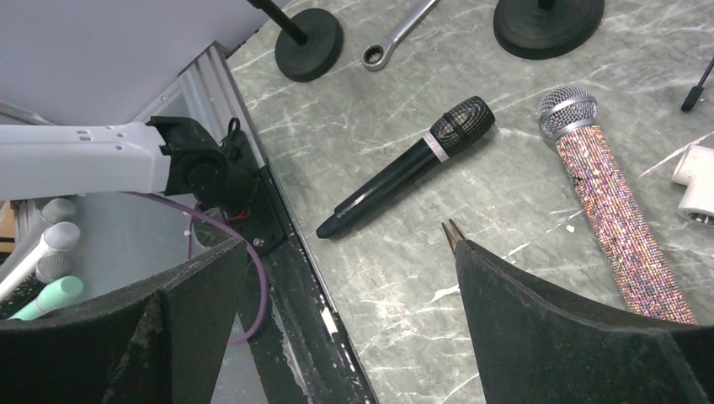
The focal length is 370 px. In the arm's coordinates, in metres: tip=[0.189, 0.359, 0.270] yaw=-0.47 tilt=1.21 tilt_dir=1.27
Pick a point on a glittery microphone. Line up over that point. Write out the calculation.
Glittery microphone: at (646, 281)
Spot straight below the gripper: (463, 287)
Offset right in the image ≈ 0.147 m
Offset up in the image ≈ -0.002 m
Image right, in the arm's axes = (cos(yaw), sin(yaw)) = (cos(-0.47), sin(-0.47)) = (0.892, -0.453)
Image up, in the arm's axes = (-sin(yaw), cos(yaw)) = (0.453, 0.892)
Move = offset right · image right + offset up · image up = 0.147 · (0.892, -0.453) + (-0.002) · (0.453, 0.892) = (0.130, -0.068) m
Goal = tip + move = (0.189, 0.359) + (0.130, -0.068) = (0.319, 0.291) m
Length of the move = √(0.130² + (-0.068)²) = 0.147 m
Lined up already (within 0.02 m)? 0.147 ≥ 0.02, so no
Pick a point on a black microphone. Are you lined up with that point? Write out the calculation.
Black microphone: at (462, 125)
Spot straight below the gripper: (463, 287)
Offset right in the image ≈ 0.019 m
Offset up in the image ≈ 0.159 m
Image right, in the arm's axes = (cos(yaw), sin(yaw)) = (cos(-0.47), sin(-0.47)) = (0.892, -0.453)
Image up, in the arm's axes = (-sin(yaw), cos(yaw)) = (0.453, 0.892)
Move = offset right · image right + offset up · image up = 0.019 · (0.892, -0.453) + 0.159 · (0.453, 0.892) = (0.089, 0.133) m
Goal = tip + move = (0.189, 0.359) + (0.089, 0.133) = (0.278, 0.492) m
Length of the move = √(0.089² + 0.133²) = 0.160 m
Lined up (within 0.02 m)? 0.160 ≥ 0.02, so no
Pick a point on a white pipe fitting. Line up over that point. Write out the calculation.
White pipe fitting: at (692, 176)
Spot straight below the gripper: (463, 287)
Offset right in the image ≈ 0.195 m
Offset up in the image ≈ 0.081 m
Image right, in the arm's axes = (cos(yaw), sin(yaw)) = (cos(-0.47), sin(-0.47)) = (0.892, -0.453)
Image up, in the arm's axes = (-sin(yaw), cos(yaw)) = (0.453, 0.892)
Move = offset right · image right + offset up · image up = 0.195 · (0.892, -0.453) + 0.081 · (0.453, 0.892) = (0.211, -0.016) m
Goal = tip + move = (0.189, 0.359) + (0.211, -0.016) = (0.400, 0.343) m
Length of the move = √(0.211² + (-0.016)²) = 0.212 m
Lined up already (within 0.02 m)? 0.212 ≥ 0.02, so no
